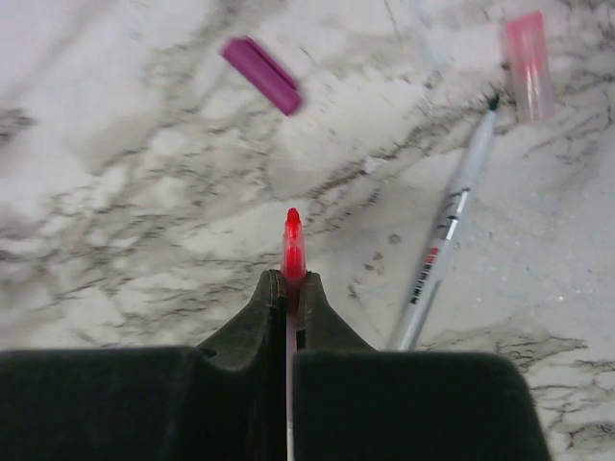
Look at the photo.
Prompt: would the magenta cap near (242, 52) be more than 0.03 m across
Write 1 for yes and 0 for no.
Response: 0

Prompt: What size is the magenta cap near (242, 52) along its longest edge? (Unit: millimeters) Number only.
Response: 42

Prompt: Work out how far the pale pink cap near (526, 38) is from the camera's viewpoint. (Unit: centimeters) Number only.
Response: 14.9

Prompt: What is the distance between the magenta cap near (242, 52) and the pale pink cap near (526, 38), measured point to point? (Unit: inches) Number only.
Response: 4.6

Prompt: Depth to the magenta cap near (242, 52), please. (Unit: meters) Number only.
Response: 0.166

